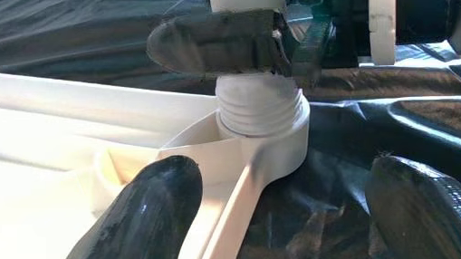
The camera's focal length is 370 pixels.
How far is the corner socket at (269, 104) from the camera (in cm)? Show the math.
Real span ~ 4.4 cm
Edges: (218, 108), (303, 102)
Span in pixels = sqrt((303 - 218)**2 + (108 - 102)**2) = 85 px
Distance from the camera = focal length * real span / span in pixels = 370 * 4.4 / 85 = 19.2 cm
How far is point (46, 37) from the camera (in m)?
0.369
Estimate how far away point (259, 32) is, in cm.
13.0
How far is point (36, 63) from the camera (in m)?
0.326
